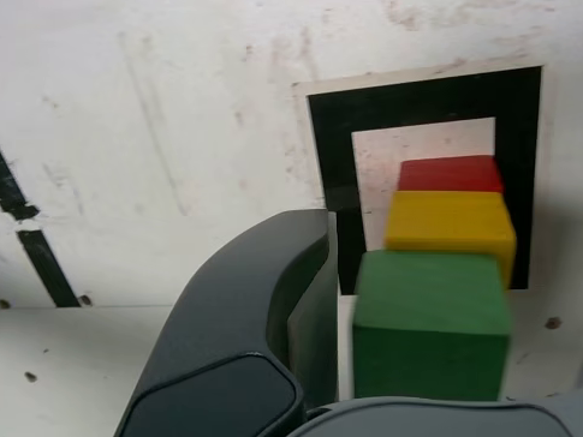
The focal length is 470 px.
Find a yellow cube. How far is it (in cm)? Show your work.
Pixel: (415, 214)
Edges: (389, 220), (514, 242)
Size in the image = √((514 - 389)² + (242 - 220)²) = 127 px
Physical size ≈ 3.9 cm
Distance from the camera = focal length · physical size / size in the image = 470 · 3.9 / 127 = 14.4 cm
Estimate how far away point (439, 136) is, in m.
0.207
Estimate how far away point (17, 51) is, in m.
0.216
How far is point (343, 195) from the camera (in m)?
0.230
